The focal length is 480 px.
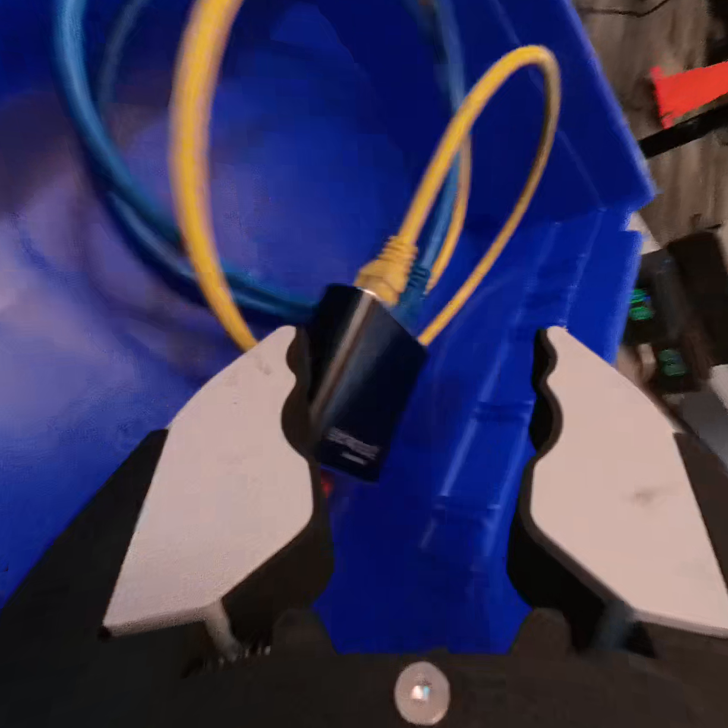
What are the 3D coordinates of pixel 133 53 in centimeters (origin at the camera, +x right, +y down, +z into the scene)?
(-8.1, -11.3, 18.7)

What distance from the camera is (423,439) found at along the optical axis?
0.21m

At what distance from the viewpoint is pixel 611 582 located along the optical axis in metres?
0.06

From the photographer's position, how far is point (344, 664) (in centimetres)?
5.3

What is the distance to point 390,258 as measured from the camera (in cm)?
16.0

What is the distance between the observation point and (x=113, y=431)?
0.17 metres

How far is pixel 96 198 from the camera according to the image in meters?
0.17

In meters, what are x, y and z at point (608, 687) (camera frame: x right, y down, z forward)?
(0.026, 0.034, 0.048)

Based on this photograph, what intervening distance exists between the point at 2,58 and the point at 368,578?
19.8 cm

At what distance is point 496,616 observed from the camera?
5.65 inches

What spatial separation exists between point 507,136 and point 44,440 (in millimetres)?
237

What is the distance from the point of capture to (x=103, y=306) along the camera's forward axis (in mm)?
173

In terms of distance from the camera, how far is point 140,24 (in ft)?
0.62

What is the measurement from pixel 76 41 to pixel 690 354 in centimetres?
48.9

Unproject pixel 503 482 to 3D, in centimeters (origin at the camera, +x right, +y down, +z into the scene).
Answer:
(5.4, 4.4, 17.2)
